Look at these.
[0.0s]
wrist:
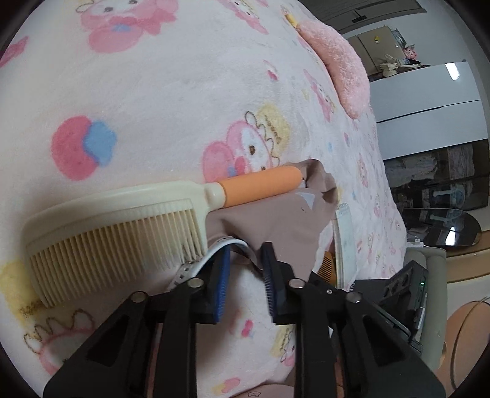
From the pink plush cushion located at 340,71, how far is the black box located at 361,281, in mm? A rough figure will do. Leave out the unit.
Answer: 531
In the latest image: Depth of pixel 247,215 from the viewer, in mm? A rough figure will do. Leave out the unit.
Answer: 114
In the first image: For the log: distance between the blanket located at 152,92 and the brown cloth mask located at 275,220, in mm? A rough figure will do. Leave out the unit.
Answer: 113
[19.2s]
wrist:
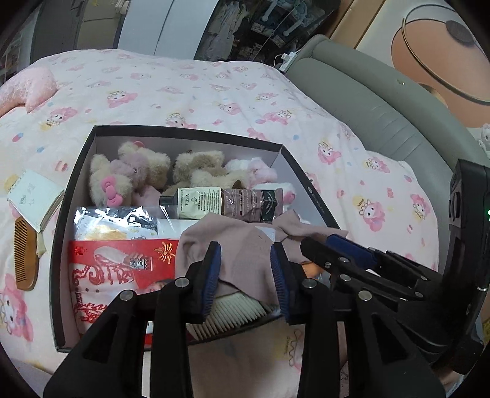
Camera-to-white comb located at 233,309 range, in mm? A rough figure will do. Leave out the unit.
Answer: 119
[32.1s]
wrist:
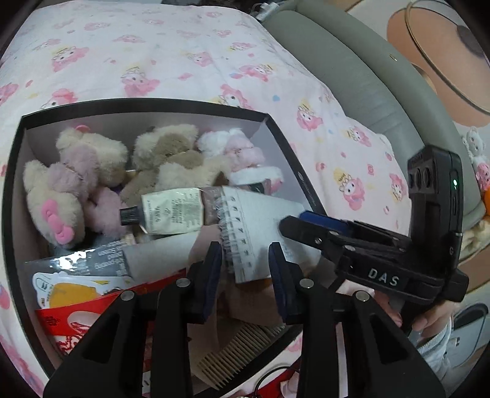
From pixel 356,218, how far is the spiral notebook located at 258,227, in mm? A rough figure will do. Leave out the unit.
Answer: 303
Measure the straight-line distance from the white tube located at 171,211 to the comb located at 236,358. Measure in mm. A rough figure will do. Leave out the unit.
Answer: 117
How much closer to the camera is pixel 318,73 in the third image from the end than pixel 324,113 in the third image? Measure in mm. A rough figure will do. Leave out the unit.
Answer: 178
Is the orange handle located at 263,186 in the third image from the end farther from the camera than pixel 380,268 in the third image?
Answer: yes
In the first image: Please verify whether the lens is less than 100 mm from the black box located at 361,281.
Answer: no
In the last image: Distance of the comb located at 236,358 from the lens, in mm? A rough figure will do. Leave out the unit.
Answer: 95
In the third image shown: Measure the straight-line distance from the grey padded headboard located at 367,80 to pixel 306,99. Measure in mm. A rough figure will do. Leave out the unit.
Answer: 445
